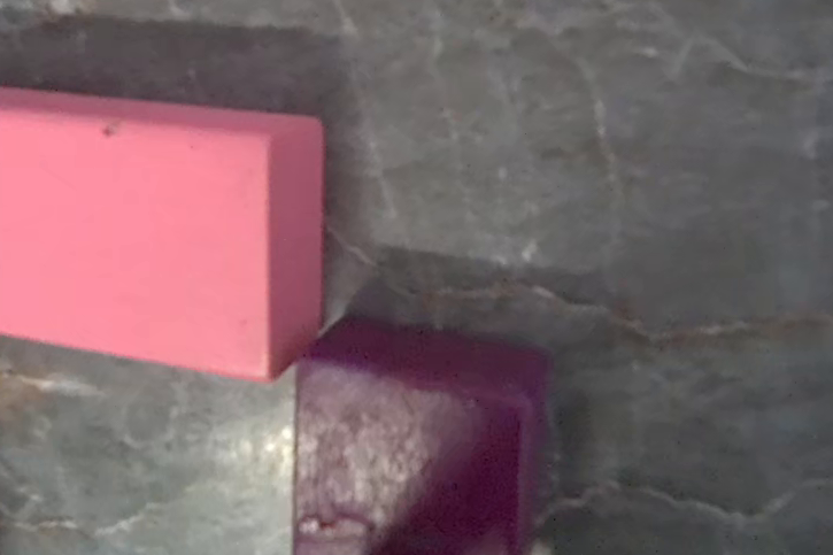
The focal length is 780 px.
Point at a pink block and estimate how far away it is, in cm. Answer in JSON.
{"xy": [102, 224], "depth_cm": 9.4}
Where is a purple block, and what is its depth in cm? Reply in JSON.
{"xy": [416, 407], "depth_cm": 8.7}
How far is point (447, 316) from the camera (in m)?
0.101
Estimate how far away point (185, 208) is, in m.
0.090
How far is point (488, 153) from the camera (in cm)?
9.5
